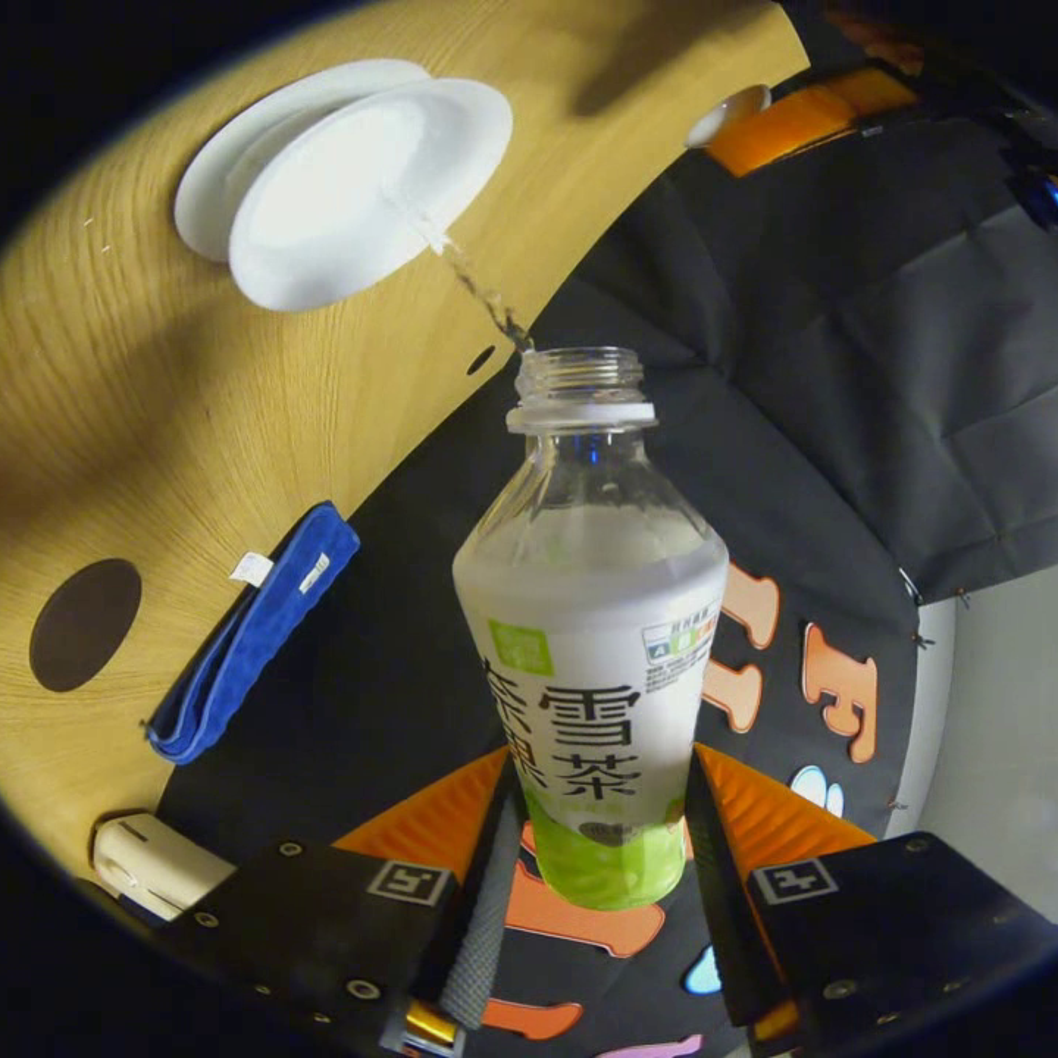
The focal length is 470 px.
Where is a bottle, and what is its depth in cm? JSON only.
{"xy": [591, 556], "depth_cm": 7.7}
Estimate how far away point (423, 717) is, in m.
0.439
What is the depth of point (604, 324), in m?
0.663
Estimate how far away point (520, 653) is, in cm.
7.9
